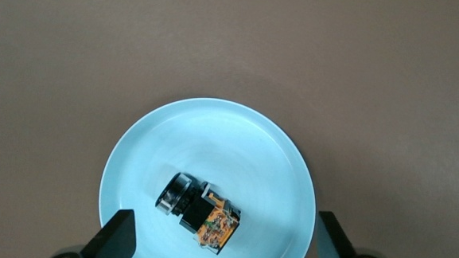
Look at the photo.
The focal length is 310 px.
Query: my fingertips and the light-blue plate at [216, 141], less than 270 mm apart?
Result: Yes.
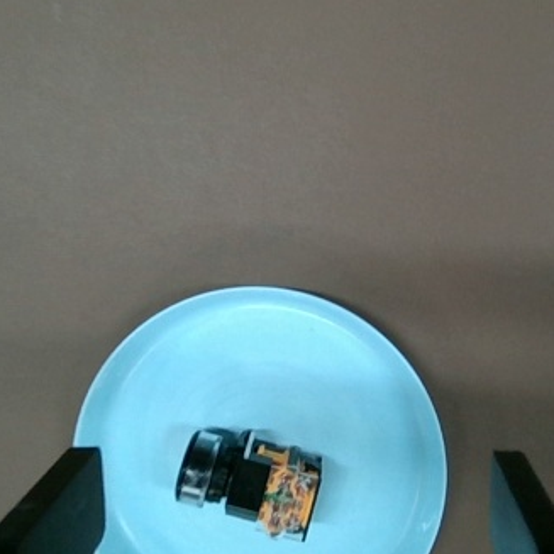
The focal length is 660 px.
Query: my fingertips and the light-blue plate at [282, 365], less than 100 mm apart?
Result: No.
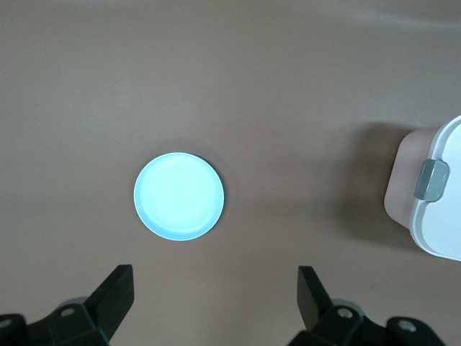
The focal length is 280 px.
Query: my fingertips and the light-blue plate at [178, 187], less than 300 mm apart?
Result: No.
